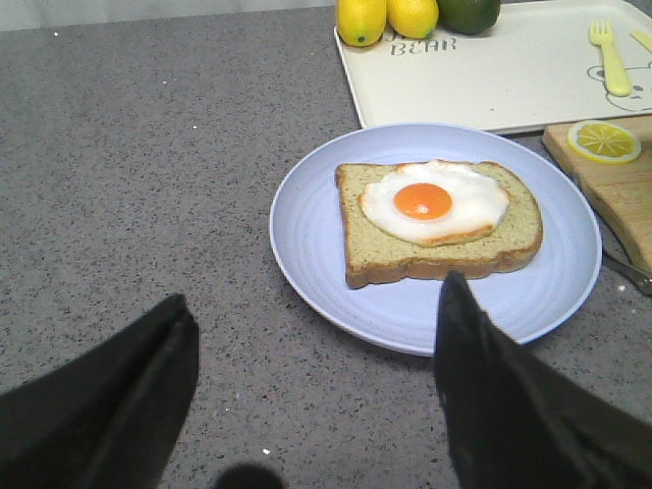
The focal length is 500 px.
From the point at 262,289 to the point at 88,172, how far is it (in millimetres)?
220

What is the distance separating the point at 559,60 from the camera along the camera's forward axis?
1.823ft

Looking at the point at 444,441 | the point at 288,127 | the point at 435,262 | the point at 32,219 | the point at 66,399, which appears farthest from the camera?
the point at 288,127

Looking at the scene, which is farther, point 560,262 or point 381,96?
point 381,96

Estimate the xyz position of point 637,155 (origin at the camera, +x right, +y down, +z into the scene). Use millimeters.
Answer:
(251, -54, 408)

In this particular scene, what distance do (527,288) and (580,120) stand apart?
194mm

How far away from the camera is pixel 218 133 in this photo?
1.605 feet

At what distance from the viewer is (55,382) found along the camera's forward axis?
0.073 meters

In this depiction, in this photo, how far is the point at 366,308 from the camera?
330 millimetres

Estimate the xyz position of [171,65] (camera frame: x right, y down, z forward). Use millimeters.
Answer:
(-184, -185, 597)

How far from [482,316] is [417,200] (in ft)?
0.864

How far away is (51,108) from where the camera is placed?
538mm

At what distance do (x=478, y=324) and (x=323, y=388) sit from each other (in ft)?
0.717

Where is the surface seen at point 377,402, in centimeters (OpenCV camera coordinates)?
(2.9, 10.4, 28.8)

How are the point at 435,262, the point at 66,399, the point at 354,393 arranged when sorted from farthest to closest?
the point at 435,262
the point at 354,393
the point at 66,399

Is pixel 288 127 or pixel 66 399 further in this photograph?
pixel 288 127

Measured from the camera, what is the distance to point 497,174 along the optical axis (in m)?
0.388

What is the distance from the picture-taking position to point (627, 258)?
0.352m

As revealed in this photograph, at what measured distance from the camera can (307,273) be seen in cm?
34.6

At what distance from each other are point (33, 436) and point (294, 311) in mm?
277

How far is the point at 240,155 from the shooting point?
0.464 meters

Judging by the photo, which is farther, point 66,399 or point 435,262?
point 435,262

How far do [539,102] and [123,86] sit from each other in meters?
0.445
